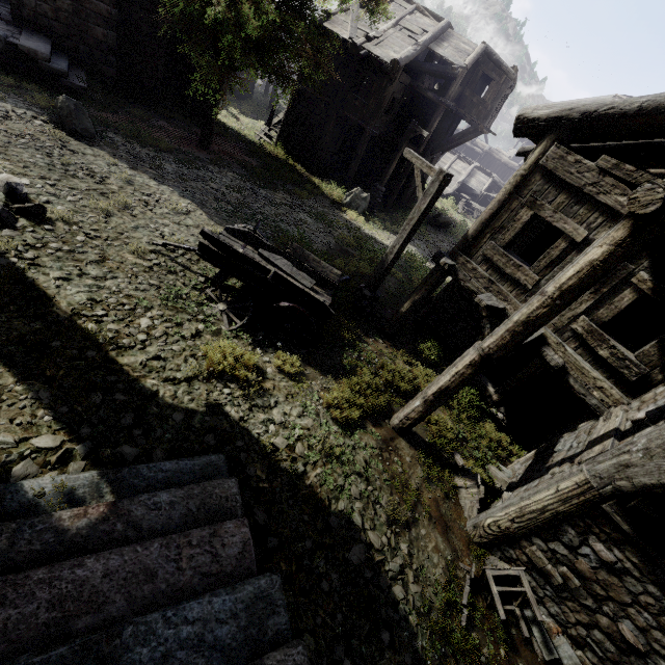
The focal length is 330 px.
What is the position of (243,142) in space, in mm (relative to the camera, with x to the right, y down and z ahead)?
(-5093, -10872, 19062)

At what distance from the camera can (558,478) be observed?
488cm

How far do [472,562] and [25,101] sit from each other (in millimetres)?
17217

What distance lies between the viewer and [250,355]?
6.25 m

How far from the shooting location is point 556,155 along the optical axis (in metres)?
6.35

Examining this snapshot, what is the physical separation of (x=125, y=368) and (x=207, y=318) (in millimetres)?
1993

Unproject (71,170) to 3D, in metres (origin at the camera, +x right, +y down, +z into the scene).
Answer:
(-6.69, -4.13, 8.51)

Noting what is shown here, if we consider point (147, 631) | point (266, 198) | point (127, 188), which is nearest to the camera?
point (147, 631)

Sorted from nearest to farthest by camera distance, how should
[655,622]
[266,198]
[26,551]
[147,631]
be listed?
[147,631], [26,551], [655,622], [266,198]

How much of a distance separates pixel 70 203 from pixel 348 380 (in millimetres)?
7347

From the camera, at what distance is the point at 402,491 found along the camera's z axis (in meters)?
5.78

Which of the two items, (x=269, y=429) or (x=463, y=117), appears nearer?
(x=269, y=429)

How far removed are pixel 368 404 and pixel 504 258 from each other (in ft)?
14.4

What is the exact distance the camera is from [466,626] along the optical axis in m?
4.52

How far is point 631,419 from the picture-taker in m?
5.11

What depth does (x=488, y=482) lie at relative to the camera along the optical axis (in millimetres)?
6781

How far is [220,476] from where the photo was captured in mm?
4273

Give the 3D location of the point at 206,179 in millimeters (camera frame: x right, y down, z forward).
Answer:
(-4708, -5715, 12398)

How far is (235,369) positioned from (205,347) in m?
0.66

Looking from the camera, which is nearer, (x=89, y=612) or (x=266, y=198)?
(x=89, y=612)

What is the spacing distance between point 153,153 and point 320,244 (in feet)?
22.3

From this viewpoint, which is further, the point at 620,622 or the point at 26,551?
the point at 620,622

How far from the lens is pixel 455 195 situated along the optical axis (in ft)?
122
